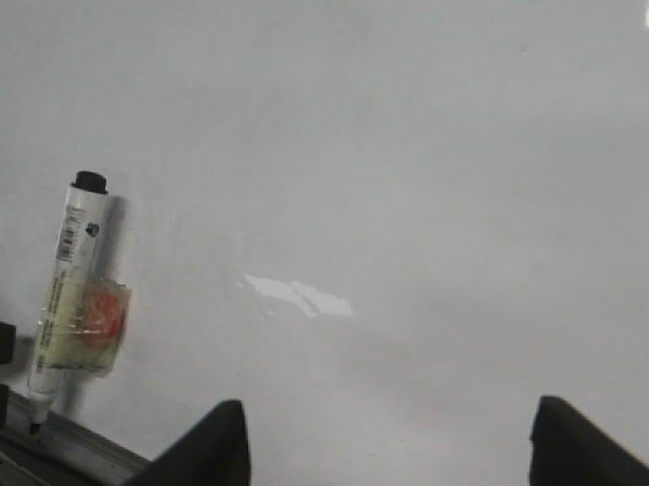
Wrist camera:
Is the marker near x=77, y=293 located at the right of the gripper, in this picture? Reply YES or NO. NO
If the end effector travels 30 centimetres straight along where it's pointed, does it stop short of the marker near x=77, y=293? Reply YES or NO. NO
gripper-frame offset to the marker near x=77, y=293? 15.0 centimetres left; 3.6 centimetres down; 17.0 centimetres forward
